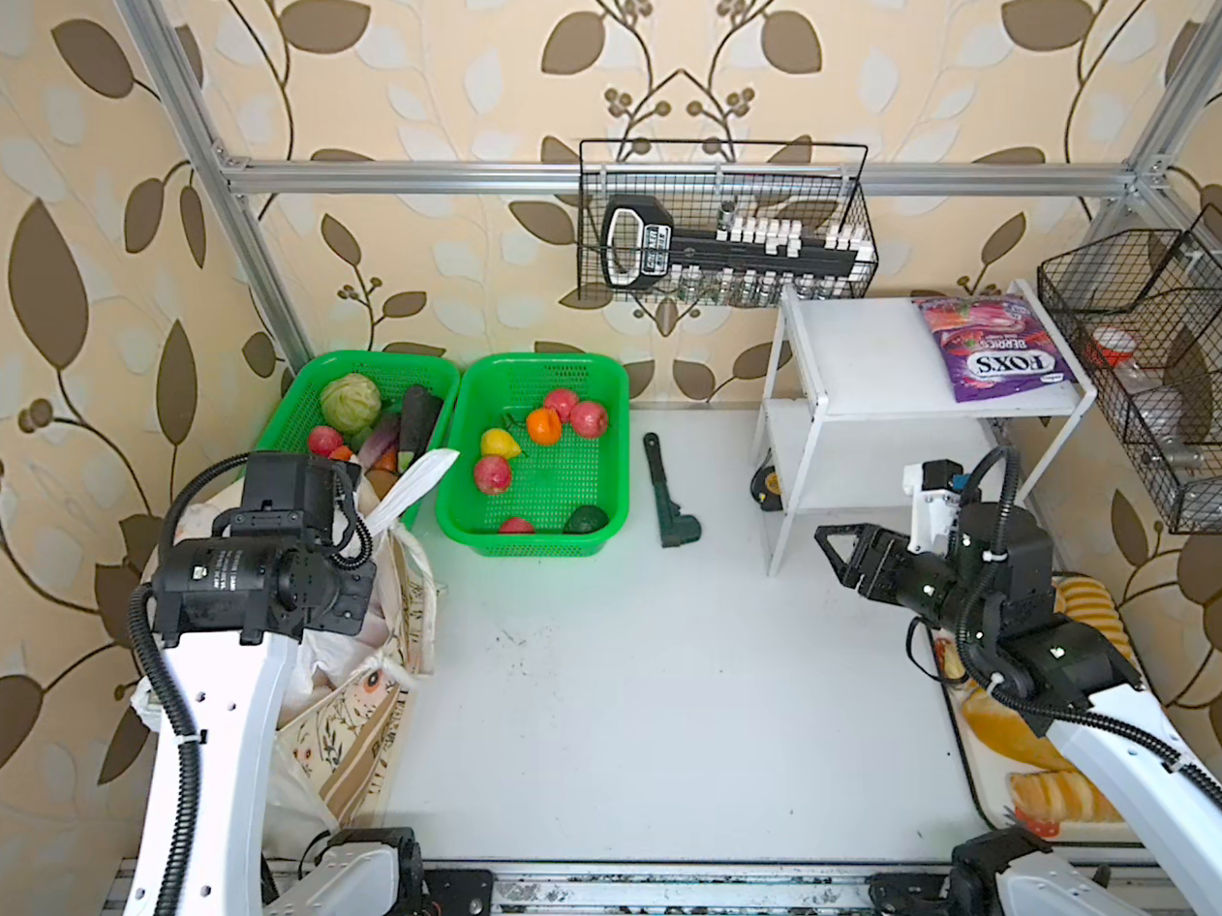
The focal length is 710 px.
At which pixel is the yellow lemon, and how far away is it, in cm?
(496, 442), 111.0 cm
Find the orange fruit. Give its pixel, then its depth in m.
(545, 428), 1.136 m
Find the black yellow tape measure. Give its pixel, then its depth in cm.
(764, 487), 108.0 cm
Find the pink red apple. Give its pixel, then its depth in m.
(590, 419), 1.130 m
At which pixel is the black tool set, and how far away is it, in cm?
(642, 244), 84.7 cm
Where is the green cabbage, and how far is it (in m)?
(351, 402), 1.119 m
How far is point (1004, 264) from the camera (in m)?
1.04
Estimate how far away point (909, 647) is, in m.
0.66
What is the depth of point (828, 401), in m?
0.74
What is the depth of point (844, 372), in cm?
80.2
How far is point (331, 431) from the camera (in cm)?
112.6
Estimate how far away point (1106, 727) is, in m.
0.48
